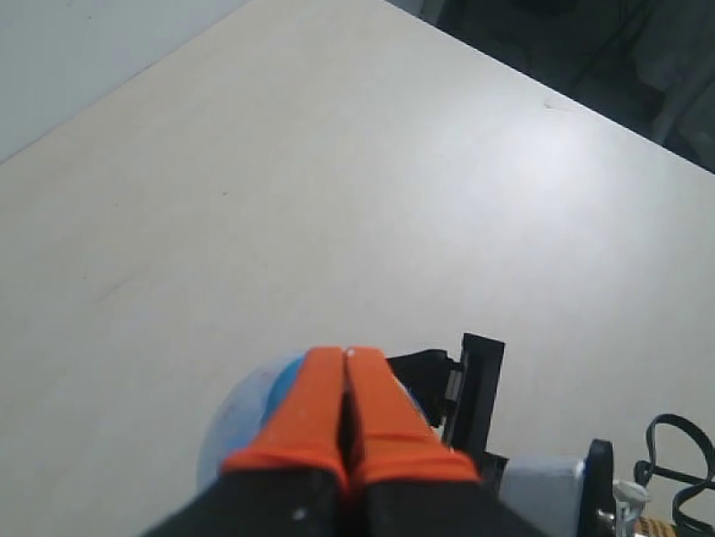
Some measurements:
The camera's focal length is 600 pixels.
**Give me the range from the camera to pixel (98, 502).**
0.345 metres

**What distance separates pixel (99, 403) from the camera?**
0.372 metres

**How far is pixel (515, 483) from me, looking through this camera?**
0.235 metres

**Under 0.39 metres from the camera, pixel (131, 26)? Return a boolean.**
False

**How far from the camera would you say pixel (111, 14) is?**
0.467 metres

